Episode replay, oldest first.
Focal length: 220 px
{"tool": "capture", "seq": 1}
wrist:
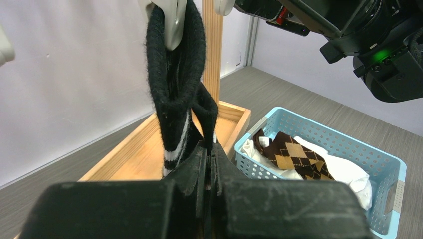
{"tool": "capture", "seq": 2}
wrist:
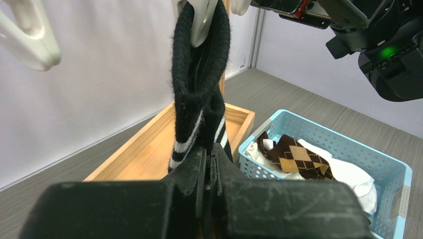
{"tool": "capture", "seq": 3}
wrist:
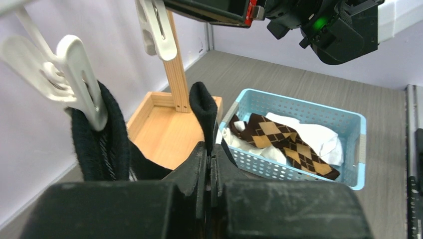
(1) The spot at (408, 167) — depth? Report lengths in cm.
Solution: 48.0
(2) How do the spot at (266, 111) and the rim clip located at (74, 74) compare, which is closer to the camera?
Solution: rim clip located at (74, 74)
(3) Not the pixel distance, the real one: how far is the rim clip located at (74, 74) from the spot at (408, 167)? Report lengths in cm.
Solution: 64.7
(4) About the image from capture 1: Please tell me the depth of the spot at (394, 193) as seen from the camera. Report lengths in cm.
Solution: 38.3
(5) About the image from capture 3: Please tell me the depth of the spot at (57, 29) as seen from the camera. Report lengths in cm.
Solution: 45.3
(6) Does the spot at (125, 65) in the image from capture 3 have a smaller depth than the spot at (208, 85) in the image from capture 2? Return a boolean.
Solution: false
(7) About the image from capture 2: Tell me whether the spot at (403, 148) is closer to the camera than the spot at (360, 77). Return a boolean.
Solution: true
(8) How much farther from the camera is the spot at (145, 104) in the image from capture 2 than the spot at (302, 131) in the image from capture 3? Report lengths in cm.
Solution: 12.2
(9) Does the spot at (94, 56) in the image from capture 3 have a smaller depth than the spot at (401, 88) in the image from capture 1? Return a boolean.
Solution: false
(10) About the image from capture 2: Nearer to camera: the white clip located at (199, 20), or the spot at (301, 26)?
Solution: white clip located at (199, 20)
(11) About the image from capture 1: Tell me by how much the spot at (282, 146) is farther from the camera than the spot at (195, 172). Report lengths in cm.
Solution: 39.2
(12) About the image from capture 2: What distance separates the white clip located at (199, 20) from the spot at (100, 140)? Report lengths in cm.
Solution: 58.6
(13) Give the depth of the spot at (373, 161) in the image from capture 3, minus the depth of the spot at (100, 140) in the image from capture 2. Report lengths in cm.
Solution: -8.9
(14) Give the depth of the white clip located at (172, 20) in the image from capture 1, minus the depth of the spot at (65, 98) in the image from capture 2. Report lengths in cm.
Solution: -39.4
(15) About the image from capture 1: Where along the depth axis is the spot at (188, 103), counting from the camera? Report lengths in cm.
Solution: 8.6
